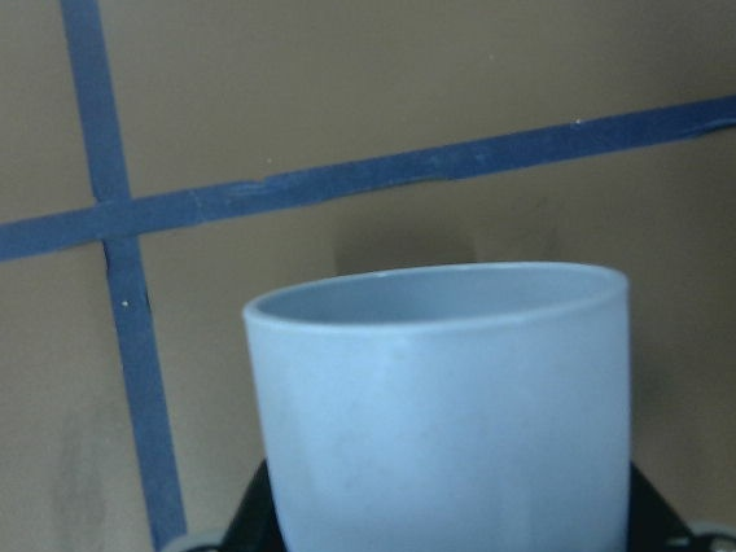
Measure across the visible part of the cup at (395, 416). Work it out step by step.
Physical size ≈ 8.7 cm
Edge pixels: (261, 416), (629, 416)
Apparent size = 629 - 261 = 368 px
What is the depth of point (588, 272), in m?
0.17
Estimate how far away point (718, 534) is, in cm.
10.9
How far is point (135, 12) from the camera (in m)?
0.17
